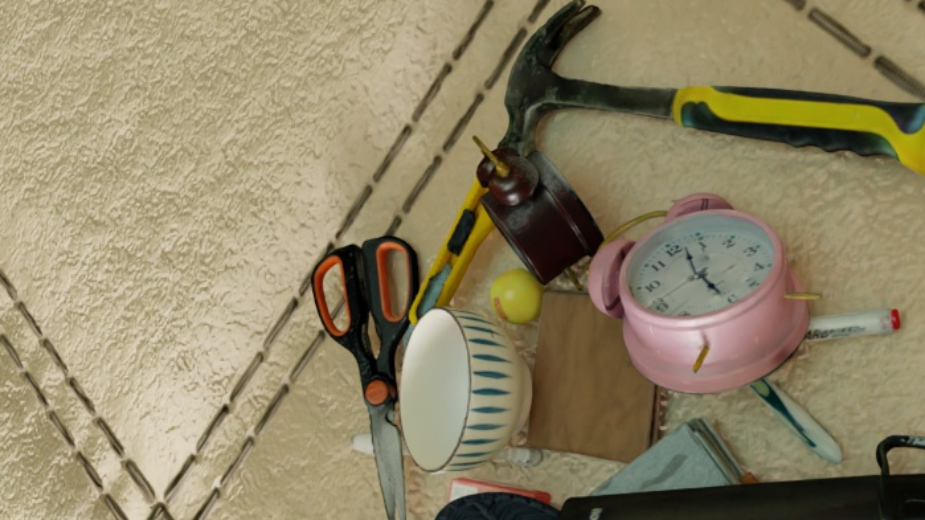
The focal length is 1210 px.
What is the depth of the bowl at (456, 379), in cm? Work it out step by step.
Endpoints: (452, 308), (452, 473)
True size ≈ 11.7 cm
Size in pixels = 473 − 308 = 165 px
Depth = focal length × true size / size in pixels = 1210 × 11.7 / 165 = 85.8 cm
